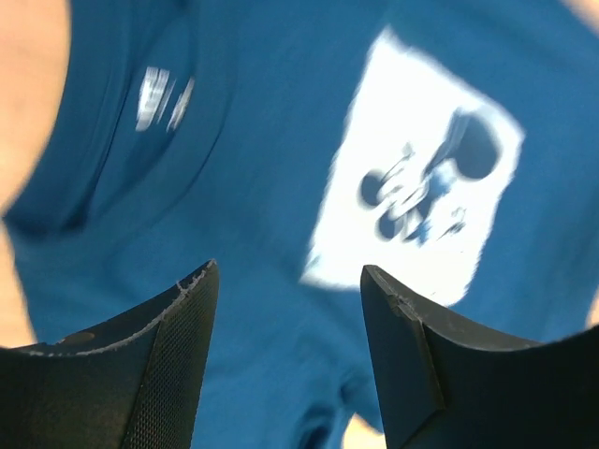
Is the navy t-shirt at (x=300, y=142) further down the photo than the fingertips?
No.
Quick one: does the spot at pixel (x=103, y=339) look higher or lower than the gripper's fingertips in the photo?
Lower.
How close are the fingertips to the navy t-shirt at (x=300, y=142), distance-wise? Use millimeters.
114 mm.
